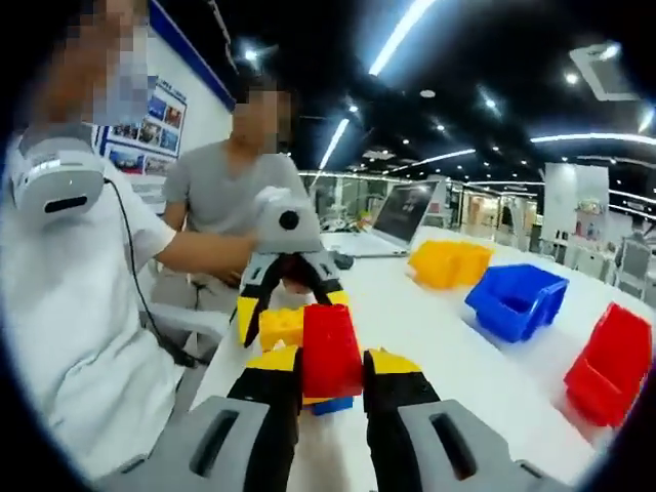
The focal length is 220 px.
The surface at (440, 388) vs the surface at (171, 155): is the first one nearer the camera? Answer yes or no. Yes
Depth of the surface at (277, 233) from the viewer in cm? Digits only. 24.4
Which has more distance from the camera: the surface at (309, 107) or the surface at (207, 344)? surface at (309, 107)
